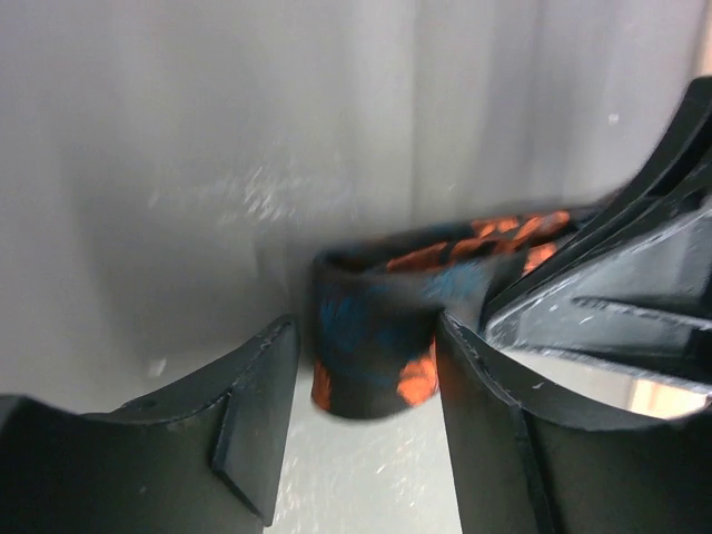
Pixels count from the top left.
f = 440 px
fingertip-to-fabric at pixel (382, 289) distance (centimetres) = 2
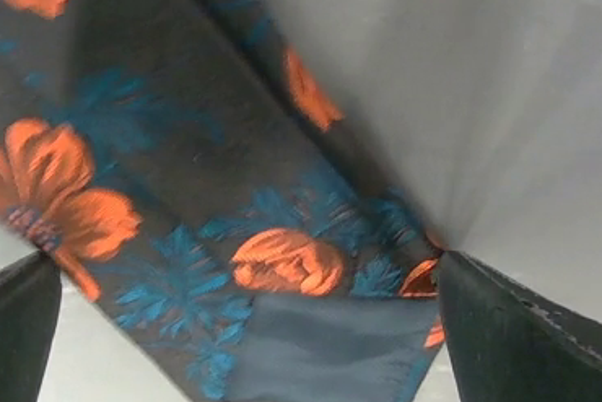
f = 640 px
fingertip-to-fabric at pixel (117, 95) distance (centimetres) = 5
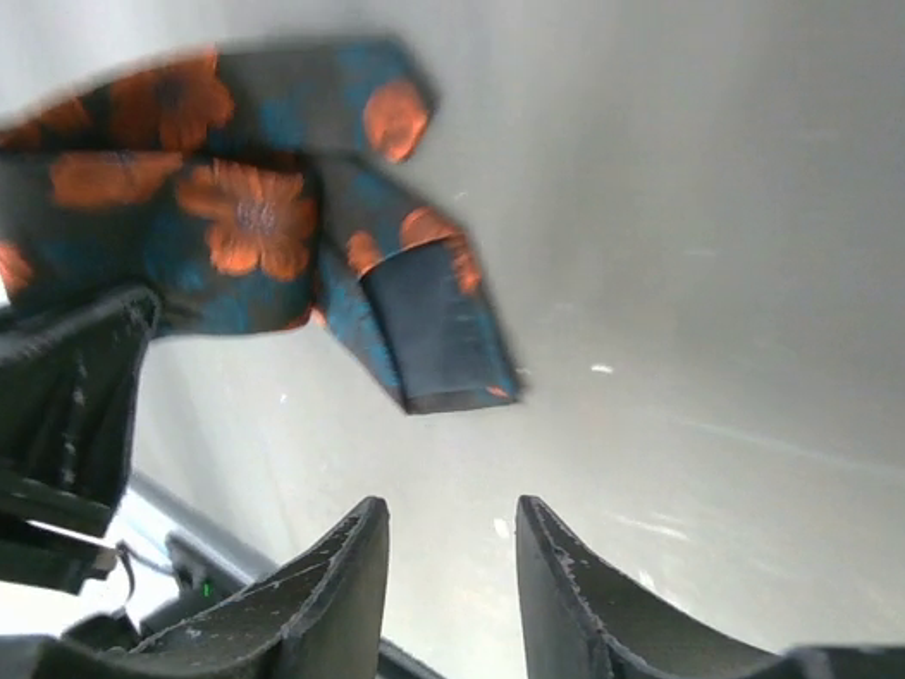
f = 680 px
fingertip-to-fabric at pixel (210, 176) distance (centimetres) = 14
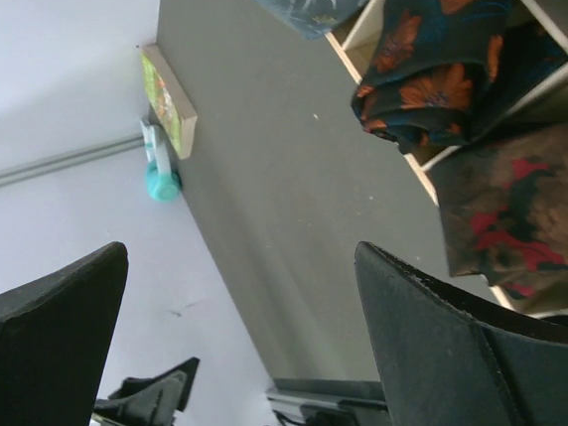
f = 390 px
fingertip-to-fabric at pixel (502, 185) distance (centimetres) = 15
